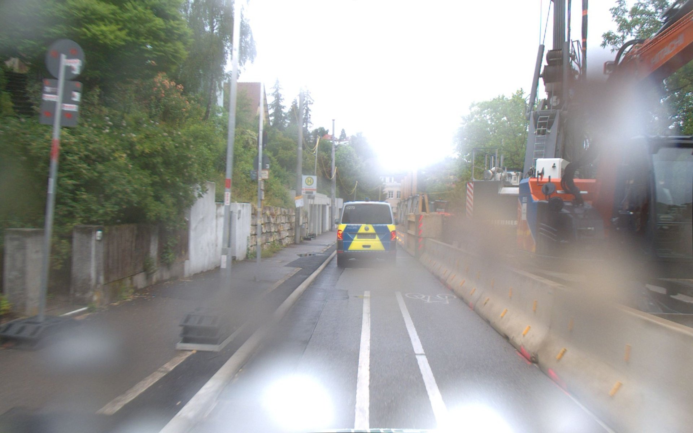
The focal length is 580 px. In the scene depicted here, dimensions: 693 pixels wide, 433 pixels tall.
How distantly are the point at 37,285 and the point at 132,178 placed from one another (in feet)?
6.66

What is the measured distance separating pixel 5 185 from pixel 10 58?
2126 millimetres

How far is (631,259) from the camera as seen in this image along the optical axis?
830 cm

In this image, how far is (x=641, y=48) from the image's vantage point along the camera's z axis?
24.3 ft

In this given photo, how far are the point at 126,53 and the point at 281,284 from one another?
506 cm

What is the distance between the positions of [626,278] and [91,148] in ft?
26.2

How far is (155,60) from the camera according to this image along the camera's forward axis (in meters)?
9.82

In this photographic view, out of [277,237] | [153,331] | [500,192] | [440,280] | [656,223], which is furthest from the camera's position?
[277,237]

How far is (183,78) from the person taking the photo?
29.7 meters

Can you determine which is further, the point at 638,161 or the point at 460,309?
the point at 460,309

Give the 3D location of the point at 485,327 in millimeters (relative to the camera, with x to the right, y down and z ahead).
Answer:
(1865, 1524, 8176)

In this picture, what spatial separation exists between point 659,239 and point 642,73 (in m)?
2.36

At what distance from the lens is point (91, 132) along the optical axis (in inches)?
342

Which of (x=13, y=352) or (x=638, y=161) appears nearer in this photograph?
(x=13, y=352)

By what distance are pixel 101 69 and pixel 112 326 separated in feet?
14.4

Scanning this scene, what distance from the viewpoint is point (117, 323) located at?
23.8 feet

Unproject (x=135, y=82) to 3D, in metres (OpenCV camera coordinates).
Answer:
(-3.89, -2.22, 10.44)

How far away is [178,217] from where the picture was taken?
34.1ft

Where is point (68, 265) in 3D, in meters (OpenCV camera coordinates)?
(-3.89, 0.69, 7.99)

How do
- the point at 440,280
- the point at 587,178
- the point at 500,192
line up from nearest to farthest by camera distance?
the point at 587,178 < the point at 440,280 < the point at 500,192

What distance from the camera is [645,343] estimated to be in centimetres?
442

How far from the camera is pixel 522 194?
32.1 feet

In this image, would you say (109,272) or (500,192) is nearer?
(109,272)
